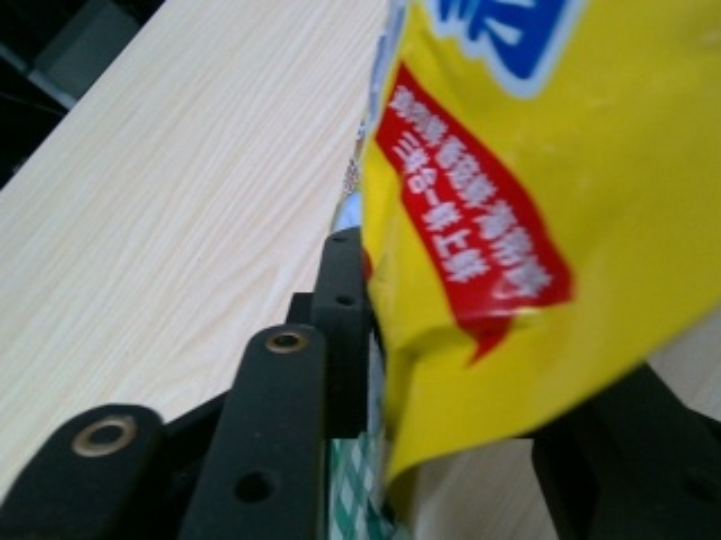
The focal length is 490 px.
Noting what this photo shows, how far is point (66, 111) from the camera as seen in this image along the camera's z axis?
1.65m

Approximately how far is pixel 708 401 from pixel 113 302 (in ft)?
0.98

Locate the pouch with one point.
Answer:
[622,192]

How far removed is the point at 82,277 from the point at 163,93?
0.17m

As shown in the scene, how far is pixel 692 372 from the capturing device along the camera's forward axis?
0.14m

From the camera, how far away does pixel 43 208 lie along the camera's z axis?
403 mm

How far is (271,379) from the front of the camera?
0.07 meters

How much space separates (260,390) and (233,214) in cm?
23.1

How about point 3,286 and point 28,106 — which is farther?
point 28,106

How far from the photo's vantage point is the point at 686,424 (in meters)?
0.06

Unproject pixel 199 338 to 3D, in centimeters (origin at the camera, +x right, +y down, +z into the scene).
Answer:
(-8.1, 3.5, 25.1)

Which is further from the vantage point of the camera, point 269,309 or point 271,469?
point 269,309

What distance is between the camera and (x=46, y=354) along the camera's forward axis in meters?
0.31

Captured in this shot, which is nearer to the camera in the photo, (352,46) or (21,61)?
(352,46)

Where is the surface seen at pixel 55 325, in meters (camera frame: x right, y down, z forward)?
(-0.195, 0.035, 0.318)

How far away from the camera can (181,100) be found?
1.245 ft

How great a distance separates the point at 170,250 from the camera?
0.971ft

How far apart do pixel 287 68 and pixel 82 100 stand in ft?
0.86
